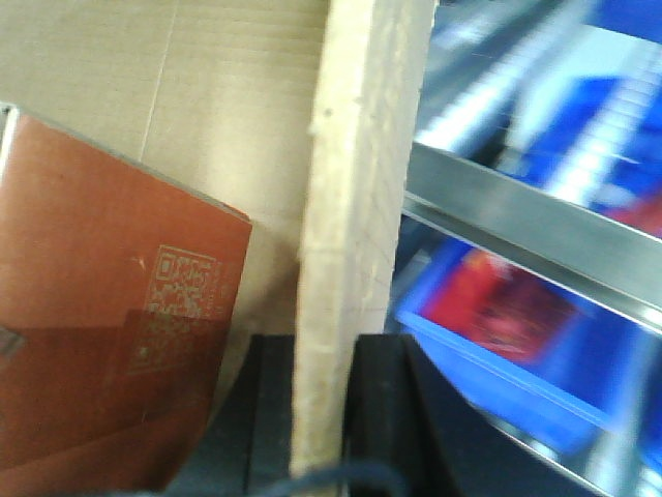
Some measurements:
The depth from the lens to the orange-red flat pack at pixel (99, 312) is 130 mm.
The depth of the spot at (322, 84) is 76 mm.
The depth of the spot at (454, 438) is 73 mm.
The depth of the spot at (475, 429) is 76 mm.
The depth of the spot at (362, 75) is 76 mm.
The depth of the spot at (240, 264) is 246 mm.
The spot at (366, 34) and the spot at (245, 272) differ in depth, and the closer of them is the spot at (366, 34).
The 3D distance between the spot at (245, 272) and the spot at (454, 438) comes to 191 mm.
